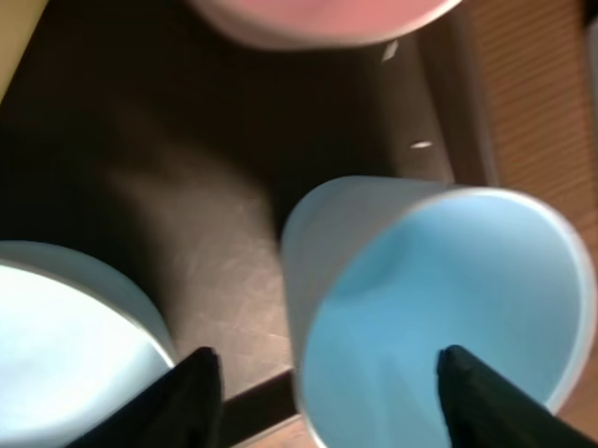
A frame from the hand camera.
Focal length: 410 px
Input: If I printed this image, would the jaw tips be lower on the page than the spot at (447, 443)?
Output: No.
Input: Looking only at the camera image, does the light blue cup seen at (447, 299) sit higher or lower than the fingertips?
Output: The light blue cup seen at (447, 299) is higher in the camera image.
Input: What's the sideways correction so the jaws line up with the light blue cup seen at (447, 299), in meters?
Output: Approximately 0.042 m to the right.
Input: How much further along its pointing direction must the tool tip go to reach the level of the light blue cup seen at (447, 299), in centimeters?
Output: Roughly 3.9 cm.
